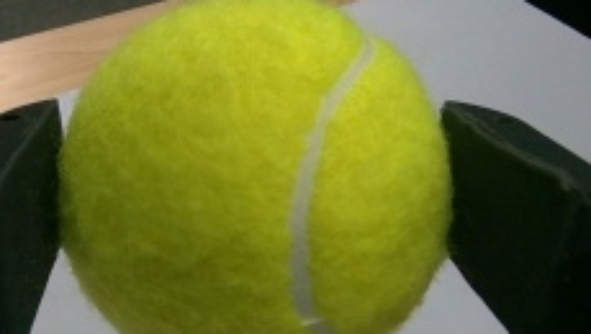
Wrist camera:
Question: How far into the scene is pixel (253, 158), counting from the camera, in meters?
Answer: about 0.079 metres

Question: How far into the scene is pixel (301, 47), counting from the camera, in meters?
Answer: about 0.088 metres

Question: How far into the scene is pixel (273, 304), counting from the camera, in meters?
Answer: about 0.083 metres

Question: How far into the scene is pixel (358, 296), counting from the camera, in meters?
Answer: about 0.088 metres

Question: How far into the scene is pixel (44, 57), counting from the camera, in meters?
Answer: about 0.420 metres

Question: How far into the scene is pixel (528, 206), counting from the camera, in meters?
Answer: about 0.091 metres

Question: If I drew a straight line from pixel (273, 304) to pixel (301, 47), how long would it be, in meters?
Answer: about 0.039 metres

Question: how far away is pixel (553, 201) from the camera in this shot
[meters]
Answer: about 0.086 metres

